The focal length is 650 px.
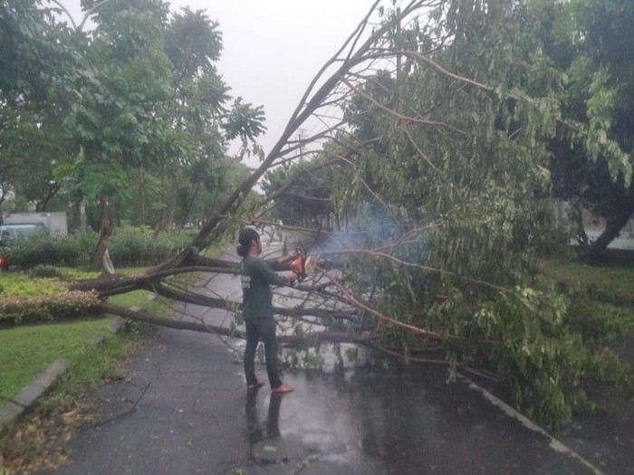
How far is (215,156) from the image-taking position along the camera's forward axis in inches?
674

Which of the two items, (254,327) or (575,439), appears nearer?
(575,439)

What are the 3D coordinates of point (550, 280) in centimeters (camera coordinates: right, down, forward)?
(233, 43, 647)

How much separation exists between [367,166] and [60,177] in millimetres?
8029

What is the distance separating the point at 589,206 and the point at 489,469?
14.6 m

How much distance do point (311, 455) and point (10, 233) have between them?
24889 mm

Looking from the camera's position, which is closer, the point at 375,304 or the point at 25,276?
the point at 375,304

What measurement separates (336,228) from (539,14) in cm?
455

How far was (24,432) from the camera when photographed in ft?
18.0

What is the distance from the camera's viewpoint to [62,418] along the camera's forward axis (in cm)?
596

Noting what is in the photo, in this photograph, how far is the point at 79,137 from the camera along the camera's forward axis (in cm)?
734

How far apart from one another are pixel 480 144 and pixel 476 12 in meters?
1.50

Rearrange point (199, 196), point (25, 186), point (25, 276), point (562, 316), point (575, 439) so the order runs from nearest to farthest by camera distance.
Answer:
point (575, 439) → point (562, 316) → point (25, 276) → point (199, 196) → point (25, 186)

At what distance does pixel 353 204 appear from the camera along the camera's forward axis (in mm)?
7422

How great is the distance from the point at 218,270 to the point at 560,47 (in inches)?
340

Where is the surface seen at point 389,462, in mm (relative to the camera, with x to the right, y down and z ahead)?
(538, 1684, 4836)

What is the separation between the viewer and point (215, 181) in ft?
45.8

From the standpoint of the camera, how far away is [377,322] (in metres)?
6.73

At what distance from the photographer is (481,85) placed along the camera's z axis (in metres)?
6.73

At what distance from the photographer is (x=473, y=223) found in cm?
616

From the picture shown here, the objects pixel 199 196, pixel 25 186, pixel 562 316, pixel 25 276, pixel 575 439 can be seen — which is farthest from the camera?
pixel 25 186

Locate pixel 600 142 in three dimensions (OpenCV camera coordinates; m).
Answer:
(2.84, -0.95, 6.48)
